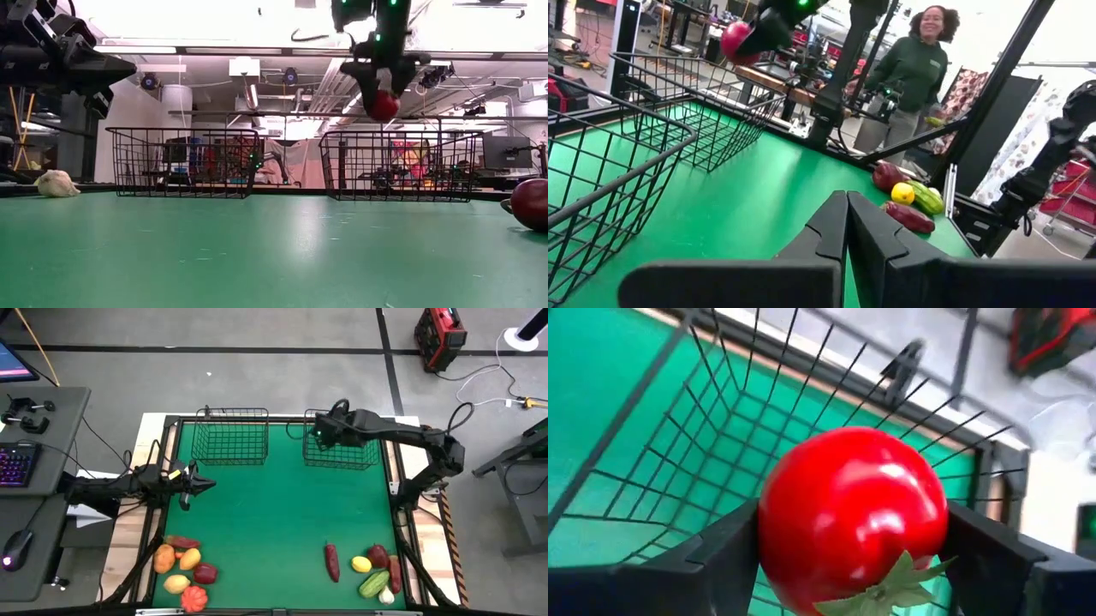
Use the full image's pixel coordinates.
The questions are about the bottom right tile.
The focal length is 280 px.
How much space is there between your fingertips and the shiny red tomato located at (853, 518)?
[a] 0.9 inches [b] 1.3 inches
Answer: b
